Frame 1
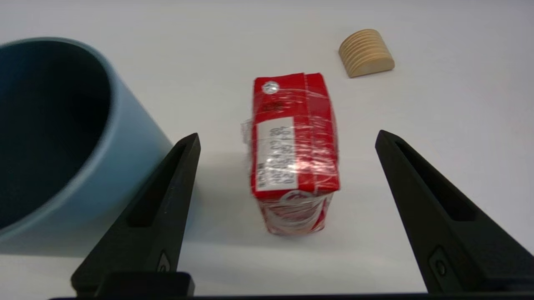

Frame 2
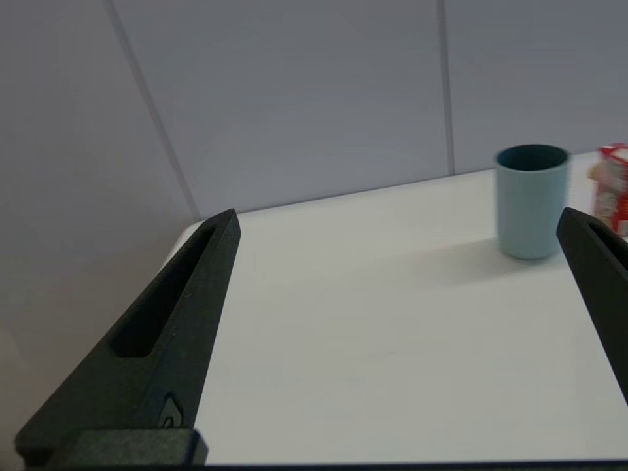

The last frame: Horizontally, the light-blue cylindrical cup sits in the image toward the right.
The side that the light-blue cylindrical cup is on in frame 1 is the left.
